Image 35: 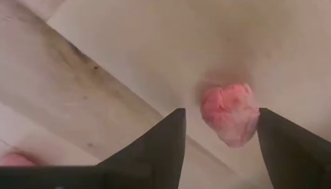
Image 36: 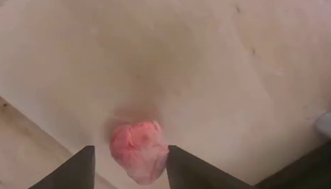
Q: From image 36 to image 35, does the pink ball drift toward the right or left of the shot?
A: right
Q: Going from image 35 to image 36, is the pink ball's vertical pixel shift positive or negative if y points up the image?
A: negative
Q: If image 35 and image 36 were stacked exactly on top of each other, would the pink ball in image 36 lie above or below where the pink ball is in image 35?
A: below
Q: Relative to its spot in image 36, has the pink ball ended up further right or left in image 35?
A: right
